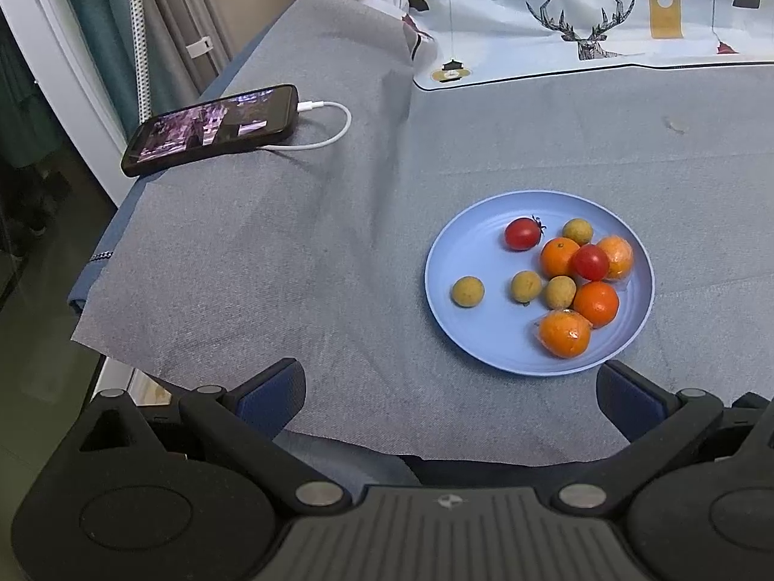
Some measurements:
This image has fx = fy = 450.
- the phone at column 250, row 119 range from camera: 33 centimetres
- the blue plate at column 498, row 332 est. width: 20 centimetres
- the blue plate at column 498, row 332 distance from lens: 36 centimetres
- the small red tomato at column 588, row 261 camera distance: 35 centimetres
